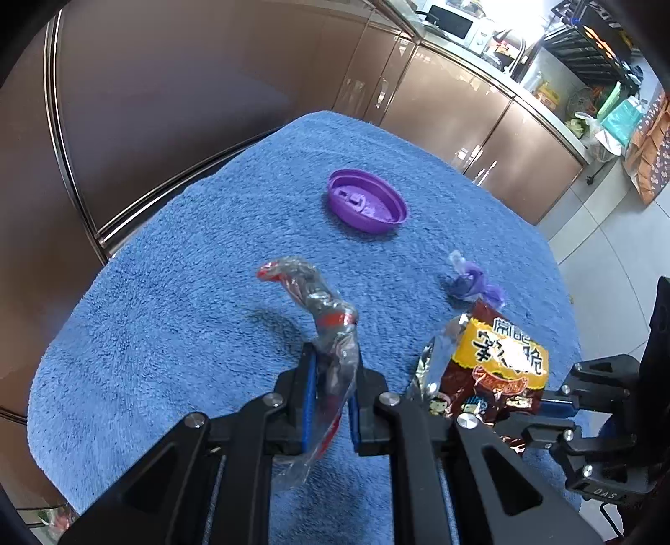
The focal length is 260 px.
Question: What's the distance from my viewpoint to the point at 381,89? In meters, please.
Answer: 0.725

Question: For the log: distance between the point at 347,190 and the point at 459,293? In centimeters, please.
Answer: 15.2

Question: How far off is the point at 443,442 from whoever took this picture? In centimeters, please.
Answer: 6.0

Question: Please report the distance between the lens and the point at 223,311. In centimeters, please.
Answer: 15.5

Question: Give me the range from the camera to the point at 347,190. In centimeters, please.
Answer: 25.8

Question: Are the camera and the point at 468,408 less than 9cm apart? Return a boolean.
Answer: False

